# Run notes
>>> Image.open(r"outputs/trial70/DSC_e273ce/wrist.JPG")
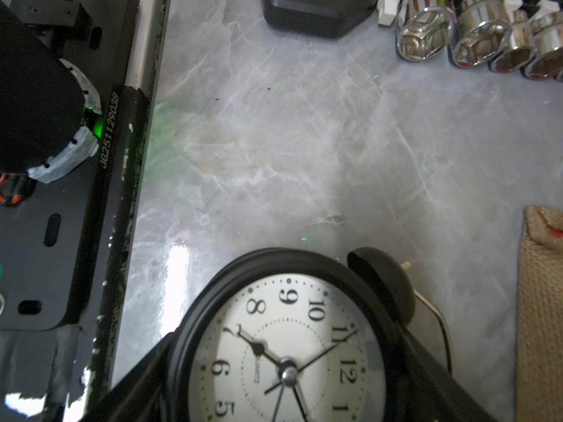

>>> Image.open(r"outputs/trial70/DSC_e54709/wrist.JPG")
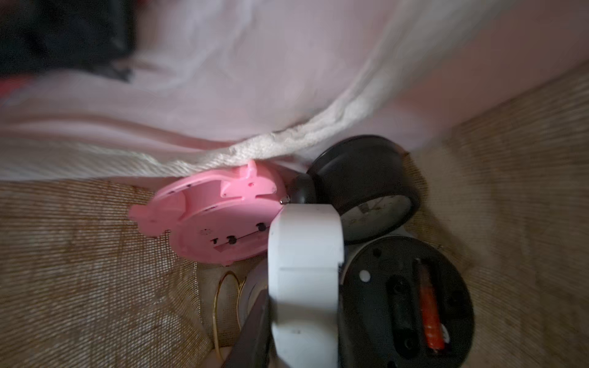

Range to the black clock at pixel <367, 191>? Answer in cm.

Maybe 13.8cm.

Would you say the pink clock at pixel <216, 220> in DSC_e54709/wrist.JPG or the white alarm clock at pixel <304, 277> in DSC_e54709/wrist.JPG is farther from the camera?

The pink clock is farther.

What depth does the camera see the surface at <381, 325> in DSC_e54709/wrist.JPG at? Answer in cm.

Approximately 13.4cm.

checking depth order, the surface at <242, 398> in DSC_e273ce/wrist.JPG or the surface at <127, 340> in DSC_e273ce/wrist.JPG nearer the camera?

the surface at <242, 398> in DSC_e273ce/wrist.JPG

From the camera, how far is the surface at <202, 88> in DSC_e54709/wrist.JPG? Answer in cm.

Close to 6.4cm.

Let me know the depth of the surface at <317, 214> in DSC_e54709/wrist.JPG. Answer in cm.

Its depth is about 8.5cm.

